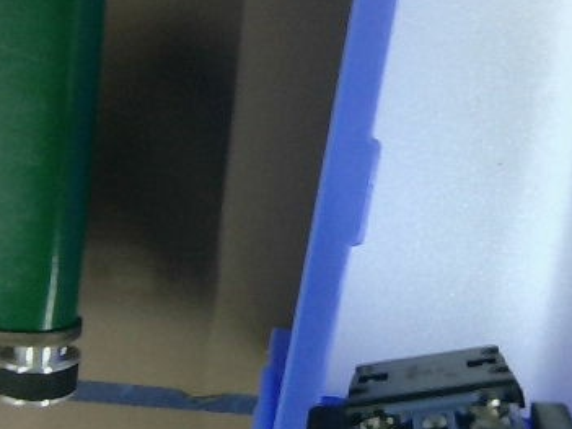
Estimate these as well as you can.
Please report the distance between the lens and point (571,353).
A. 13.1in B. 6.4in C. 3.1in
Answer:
A
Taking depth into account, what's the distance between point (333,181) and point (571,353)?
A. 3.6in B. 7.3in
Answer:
B
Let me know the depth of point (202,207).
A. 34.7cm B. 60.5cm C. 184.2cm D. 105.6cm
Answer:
A
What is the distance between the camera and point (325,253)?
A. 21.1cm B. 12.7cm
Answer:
A
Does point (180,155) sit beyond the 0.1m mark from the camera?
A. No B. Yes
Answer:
B
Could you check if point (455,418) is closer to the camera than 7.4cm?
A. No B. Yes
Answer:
A
